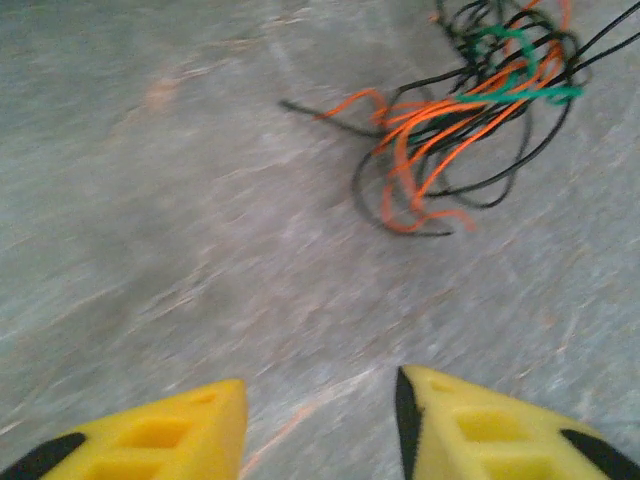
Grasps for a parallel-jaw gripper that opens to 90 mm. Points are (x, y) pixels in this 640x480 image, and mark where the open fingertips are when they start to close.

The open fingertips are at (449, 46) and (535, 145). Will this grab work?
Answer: Yes

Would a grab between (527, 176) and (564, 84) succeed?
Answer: No

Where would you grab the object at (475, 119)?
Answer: [[471, 150], [526, 20]]

